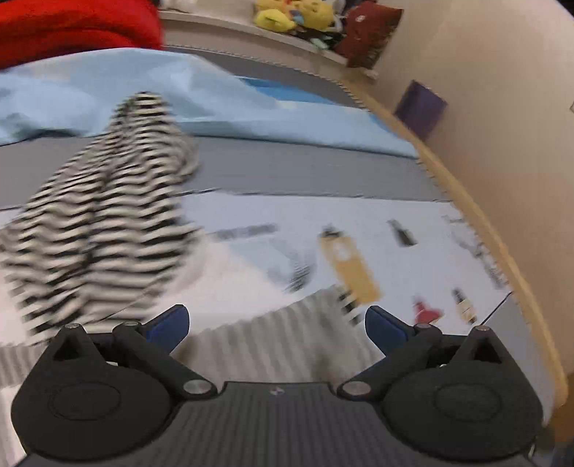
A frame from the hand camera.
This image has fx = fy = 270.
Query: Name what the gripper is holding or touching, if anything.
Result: Possibly a greyish cloth; contact is unclear
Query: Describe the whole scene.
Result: Two dark, rounded gripper fingers are at the bottom of the view, over several pieces of cloth on a grey surface. The cloths include one with black-and-white stripes, a light blue one and a white one with coloured shapes. A tan edge curves along the right, and something yellow and red is partly visible at the top.
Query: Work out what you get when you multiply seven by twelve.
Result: Seven multiplied by twelve is 84.
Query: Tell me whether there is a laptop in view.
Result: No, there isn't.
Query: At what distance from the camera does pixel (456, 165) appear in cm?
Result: 98.2cm
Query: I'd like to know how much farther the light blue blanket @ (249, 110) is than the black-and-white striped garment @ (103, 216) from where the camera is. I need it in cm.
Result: 24.8cm
